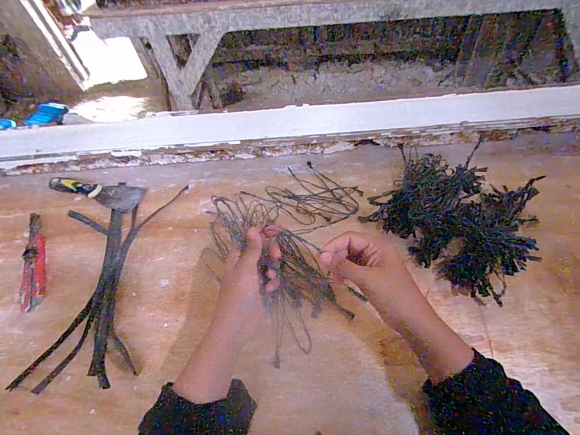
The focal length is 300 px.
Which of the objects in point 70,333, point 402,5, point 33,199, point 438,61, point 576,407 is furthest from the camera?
point 438,61

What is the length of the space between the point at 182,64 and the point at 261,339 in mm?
1318

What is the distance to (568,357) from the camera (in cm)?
34.4

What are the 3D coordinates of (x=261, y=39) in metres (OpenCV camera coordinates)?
(-0.207, -1.295, 2.169)

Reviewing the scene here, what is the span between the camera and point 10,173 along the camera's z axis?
0.60m

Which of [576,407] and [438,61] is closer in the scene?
[576,407]

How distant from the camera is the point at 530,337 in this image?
359 mm

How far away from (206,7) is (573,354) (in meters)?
1.41

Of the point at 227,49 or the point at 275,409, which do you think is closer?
the point at 275,409

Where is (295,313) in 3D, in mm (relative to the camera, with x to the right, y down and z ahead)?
(7, 126, 392)

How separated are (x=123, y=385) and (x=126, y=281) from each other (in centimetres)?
14.3

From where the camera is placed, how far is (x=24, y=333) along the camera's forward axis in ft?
1.29

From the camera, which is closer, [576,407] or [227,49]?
[576,407]

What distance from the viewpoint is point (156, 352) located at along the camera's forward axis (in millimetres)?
373

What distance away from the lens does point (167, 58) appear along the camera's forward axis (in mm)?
1281

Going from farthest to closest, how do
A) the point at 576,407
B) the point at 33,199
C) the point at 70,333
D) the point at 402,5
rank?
1. the point at 402,5
2. the point at 33,199
3. the point at 70,333
4. the point at 576,407

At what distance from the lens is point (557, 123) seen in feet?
1.71

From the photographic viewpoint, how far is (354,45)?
2200mm

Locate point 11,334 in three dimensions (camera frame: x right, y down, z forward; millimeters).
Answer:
(-371, 156, 396)

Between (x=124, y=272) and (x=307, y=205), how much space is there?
30.0cm

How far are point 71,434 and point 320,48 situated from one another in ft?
8.02

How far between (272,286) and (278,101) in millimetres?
2195

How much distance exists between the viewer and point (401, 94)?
2284 millimetres
